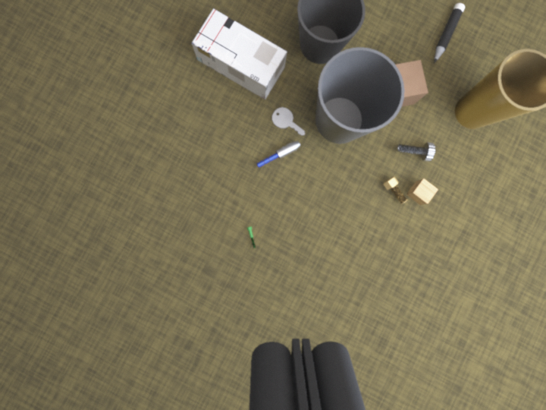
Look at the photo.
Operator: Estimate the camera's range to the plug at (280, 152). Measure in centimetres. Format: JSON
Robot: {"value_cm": 48}
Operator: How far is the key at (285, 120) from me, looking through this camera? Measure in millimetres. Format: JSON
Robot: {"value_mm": 491}
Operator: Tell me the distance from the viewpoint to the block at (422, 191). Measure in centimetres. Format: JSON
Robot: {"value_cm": 47}
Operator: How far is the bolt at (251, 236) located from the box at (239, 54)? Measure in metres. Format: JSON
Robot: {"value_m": 0.22}
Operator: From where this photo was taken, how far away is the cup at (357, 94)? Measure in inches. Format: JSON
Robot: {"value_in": 19}
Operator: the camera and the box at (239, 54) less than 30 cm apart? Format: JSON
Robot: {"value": false}
